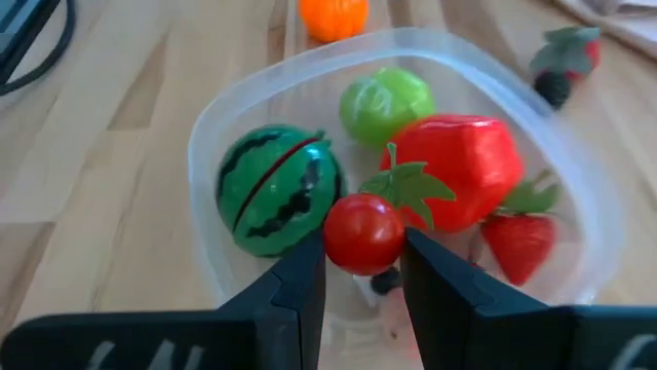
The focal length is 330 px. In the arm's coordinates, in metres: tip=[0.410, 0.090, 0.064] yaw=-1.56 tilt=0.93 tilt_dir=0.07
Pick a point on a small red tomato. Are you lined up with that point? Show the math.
Small red tomato: pixel (363, 231)
Spot straight below the gripper: (368, 243)
Error right in the image: about -0.001 m
Error up in the image: about -0.004 m
Image right, in the arm's axes = (cos(yaw), sin(yaw)) = (cos(-1.56), sin(-1.56)) = (0.011, -1.000)
Image up, in the arm's axes = (-sin(yaw), cos(yaw)) = (1.000, 0.011)
Move = error right * image right + error up * image up = -0.001 * (0.011, -1.000) + (-0.004) * (1.000, 0.011) = (-0.004, 0.001) m
Goal = tip + move = (0.410, 0.090) + (-0.004, 0.001) = (0.406, 0.091) m
Length of the move = sqrt((-0.004)^2 + 0.001^2) = 0.004 m
Lined up (within 0.02 m)? 0.004 < 0.02, so yes
